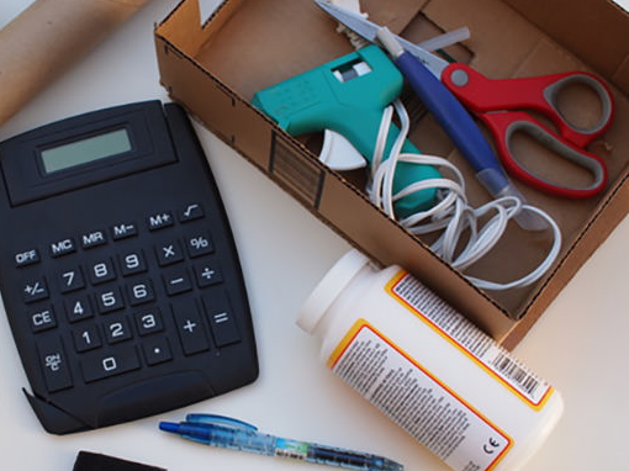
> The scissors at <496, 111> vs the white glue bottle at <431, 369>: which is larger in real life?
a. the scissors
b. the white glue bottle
a
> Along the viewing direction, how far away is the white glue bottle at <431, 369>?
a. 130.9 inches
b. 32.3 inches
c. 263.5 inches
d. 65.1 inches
b
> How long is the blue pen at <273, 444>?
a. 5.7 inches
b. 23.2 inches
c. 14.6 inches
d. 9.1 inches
a
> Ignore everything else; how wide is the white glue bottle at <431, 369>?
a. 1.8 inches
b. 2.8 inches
b
